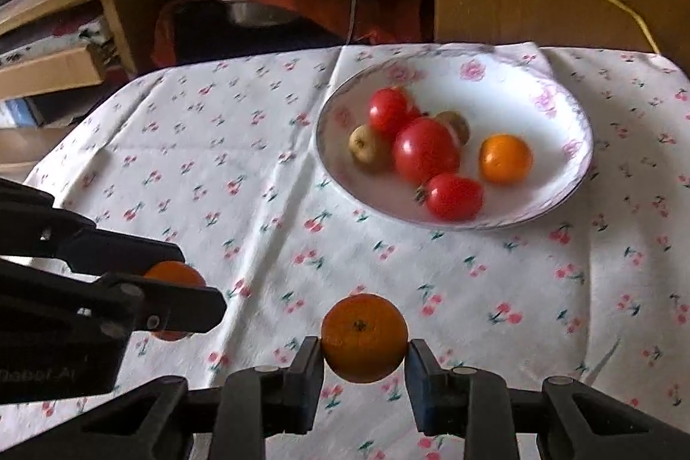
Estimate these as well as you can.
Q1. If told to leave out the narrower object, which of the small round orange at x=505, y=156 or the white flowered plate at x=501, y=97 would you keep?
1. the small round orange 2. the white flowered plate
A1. 2. the white flowered plate

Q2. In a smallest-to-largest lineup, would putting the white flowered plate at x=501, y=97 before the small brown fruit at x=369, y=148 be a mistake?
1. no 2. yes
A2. 2. yes

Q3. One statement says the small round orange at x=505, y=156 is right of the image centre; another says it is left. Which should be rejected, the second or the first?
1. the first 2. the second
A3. 2. the second

